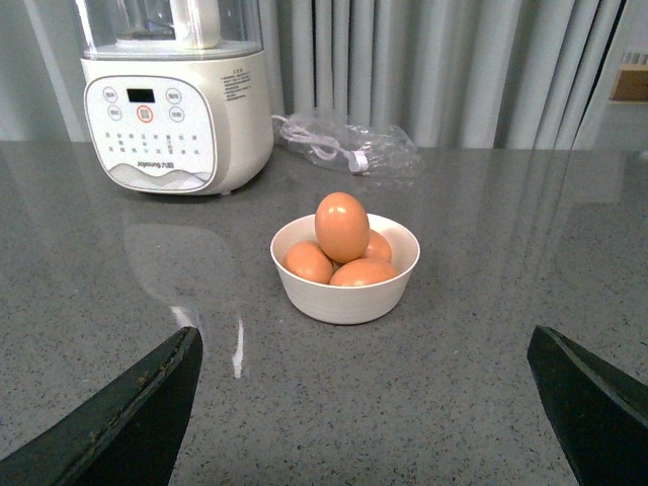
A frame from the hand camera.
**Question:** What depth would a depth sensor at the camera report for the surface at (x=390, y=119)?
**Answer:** approximately 708 millimetres

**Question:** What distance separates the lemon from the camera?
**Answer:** not in frame

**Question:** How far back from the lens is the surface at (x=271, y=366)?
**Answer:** approximately 276 millimetres

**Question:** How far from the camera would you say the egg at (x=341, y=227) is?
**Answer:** approximately 301 millimetres

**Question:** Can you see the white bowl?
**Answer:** yes

